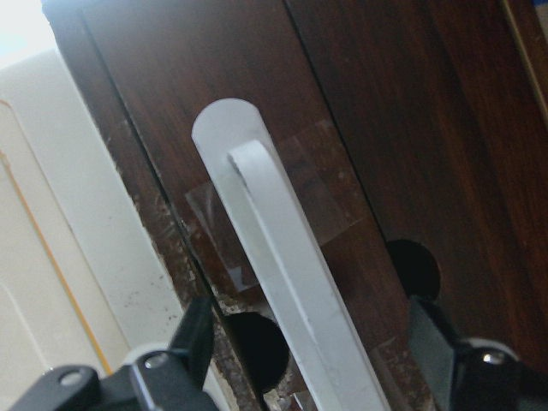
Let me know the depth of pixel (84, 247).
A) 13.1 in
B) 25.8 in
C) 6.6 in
C
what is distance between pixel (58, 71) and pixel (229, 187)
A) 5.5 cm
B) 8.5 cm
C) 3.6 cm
B
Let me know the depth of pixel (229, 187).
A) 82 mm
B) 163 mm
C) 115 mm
B
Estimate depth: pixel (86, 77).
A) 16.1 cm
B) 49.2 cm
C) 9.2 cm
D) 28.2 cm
A
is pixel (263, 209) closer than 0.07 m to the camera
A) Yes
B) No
B
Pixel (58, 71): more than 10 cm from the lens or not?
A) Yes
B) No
A
